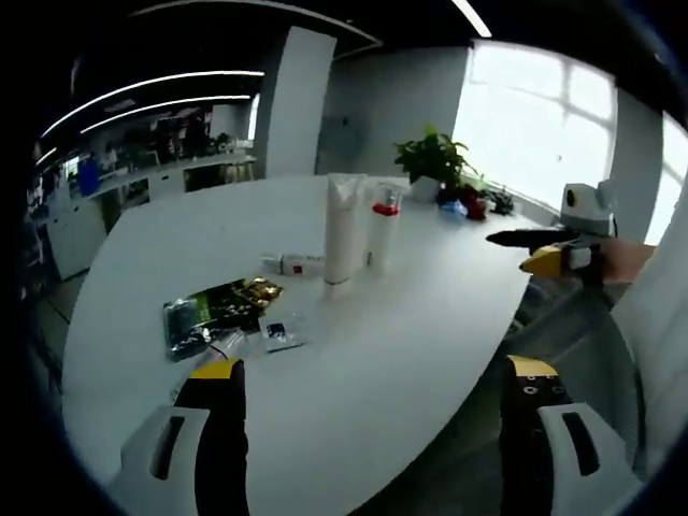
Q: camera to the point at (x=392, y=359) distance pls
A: 26.5 centimeters
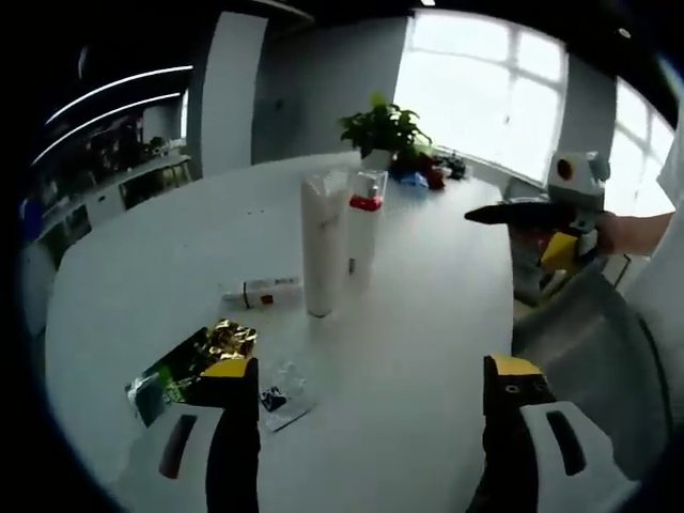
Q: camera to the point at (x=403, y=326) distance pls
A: 28.6 centimeters
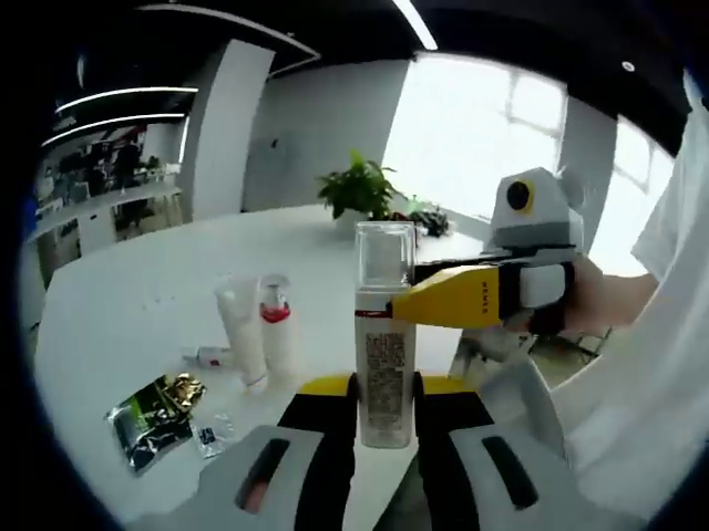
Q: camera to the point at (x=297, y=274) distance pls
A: 62.9 centimeters
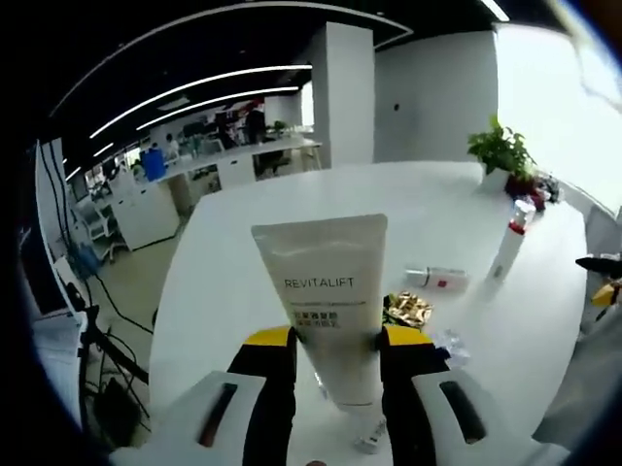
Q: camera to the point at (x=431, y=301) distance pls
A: 30.3 centimeters
